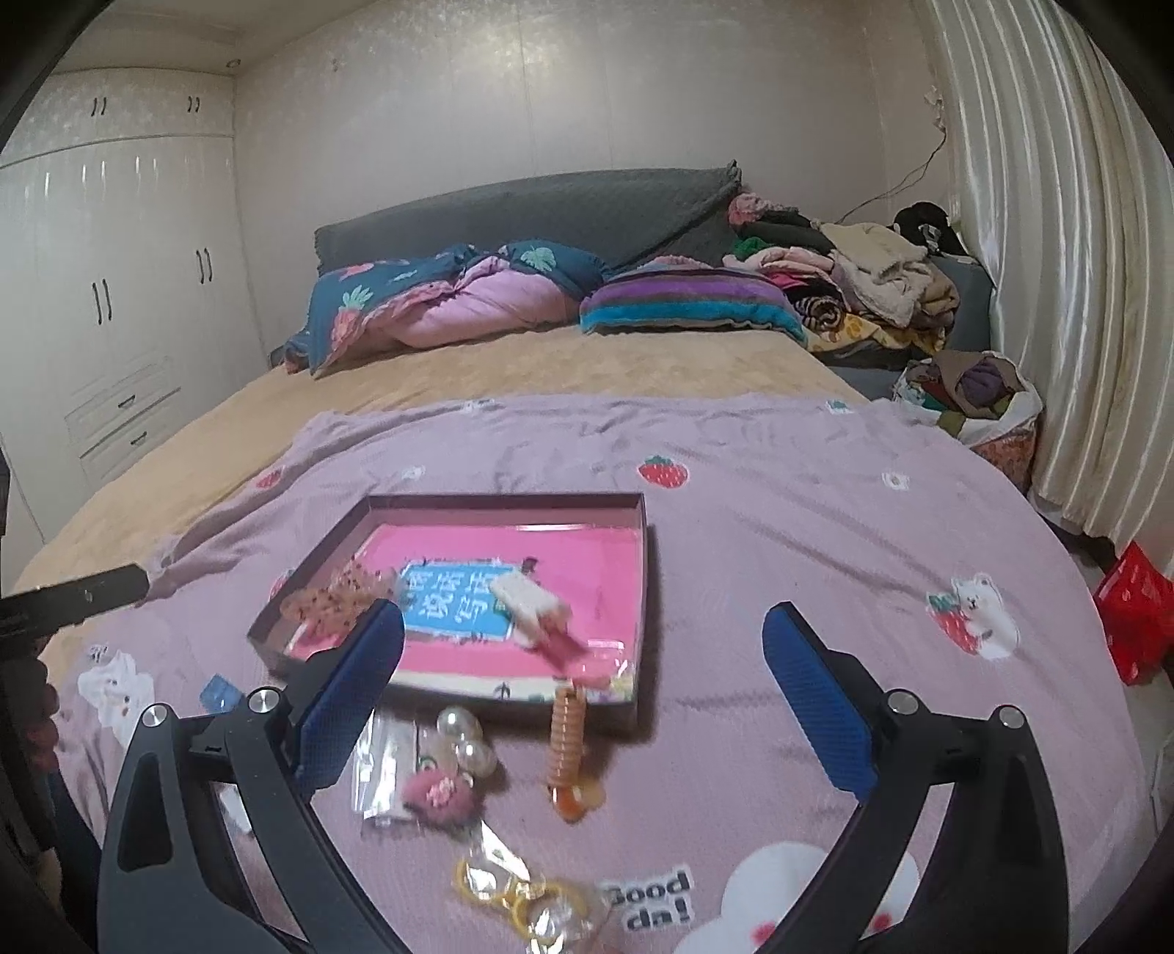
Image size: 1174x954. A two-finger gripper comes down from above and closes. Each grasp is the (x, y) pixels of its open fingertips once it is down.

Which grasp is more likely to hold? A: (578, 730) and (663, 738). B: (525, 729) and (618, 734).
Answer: B

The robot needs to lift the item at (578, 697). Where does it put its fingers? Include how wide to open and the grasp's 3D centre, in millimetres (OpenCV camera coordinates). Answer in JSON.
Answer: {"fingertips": [[528, 737], [613, 743]], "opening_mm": 47, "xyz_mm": [-7, 141, 218]}

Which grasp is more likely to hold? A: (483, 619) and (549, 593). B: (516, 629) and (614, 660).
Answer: A

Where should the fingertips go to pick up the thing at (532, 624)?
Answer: [[490, 603], [579, 641]]

